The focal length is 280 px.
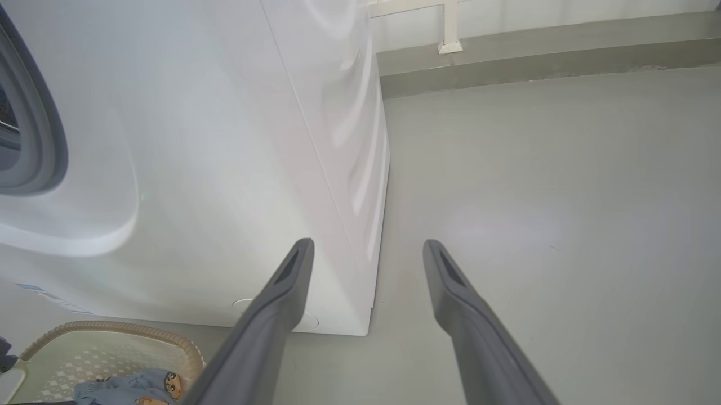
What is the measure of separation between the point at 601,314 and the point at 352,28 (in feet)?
1.65

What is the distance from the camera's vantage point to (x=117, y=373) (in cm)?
41.0

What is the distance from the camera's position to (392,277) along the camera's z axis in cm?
46.6

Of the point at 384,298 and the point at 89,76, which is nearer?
the point at 89,76

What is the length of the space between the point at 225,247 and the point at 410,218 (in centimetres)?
37.7

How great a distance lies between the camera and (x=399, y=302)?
0.43 meters

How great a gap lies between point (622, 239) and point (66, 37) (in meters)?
0.66

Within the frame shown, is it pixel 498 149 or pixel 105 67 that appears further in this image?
pixel 498 149

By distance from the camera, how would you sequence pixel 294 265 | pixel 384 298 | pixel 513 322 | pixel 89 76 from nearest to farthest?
pixel 294 265
pixel 89 76
pixel 513 322
pixel 384 298

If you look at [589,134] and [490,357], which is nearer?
[490,357]

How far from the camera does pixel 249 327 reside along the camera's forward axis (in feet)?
0.22

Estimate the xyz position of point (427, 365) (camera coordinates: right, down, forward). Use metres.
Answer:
(0.089, 0.186, 0.365)

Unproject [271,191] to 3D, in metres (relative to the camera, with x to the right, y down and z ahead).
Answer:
(-0.060, -0.023, 0.184)

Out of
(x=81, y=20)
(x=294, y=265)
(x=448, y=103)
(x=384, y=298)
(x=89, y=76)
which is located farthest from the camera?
(x=448, y=103)

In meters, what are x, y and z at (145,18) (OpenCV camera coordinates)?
(-0.093, -0.090, 0.113)

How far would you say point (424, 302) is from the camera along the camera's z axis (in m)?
0.42

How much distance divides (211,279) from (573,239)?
0.54 metres

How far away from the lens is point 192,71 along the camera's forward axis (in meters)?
0.13

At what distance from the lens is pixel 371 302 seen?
40.9 centimetres

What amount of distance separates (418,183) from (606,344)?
1.360 feet

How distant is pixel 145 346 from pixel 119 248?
0.510 feet

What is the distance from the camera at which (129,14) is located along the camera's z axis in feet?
0.37

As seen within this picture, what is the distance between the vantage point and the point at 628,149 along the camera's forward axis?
1.832 ft
